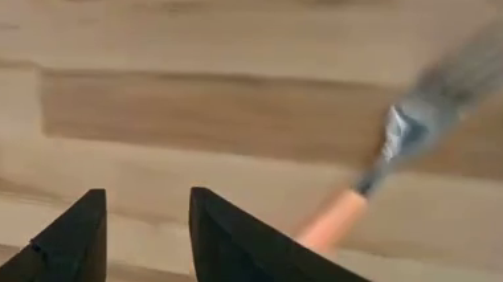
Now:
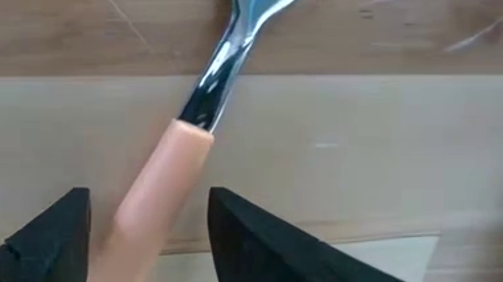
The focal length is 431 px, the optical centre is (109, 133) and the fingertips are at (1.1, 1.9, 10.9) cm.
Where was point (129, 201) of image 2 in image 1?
[316, 224]
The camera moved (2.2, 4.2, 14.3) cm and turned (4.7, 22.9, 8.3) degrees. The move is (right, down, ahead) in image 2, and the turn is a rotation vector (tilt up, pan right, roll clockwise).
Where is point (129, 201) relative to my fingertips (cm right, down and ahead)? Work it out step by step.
In image 1: (316, 224)
Lens distortion: small
Without the rotation = (316, 224) rotated by (-4.7, -22.9, -8.3) degrees = (144, 234)
Disparity in y = 234 - 201 = 33 px
Pixels from centre = 234 - 133 = 101 px
Depth = (focal length · move down - pixels from centre · move ahead) / disparity = (431 · 4.2 - 101 · 14.3) / 33 = (1810.2 - 1444.3) / 33 = 365.9 / 33 = 11.1 cm
Right of the camera = (x - centre x) · depth / focal length = (129 - 109) · 11.1 / 431 = 0.5 cm
Down from the camera = (y - centre y) · depth / focal length = (201 - 133) · 11.1 / 431 = 1.8 cm
Offset = (right, down, depth) - fingertips = (0.5, 1.8, 11.1) - (1.1, 1.9, 10.9) = (-0.6, -0.1, 0.2) cm
Would the fingertips close on that exact spot? yes
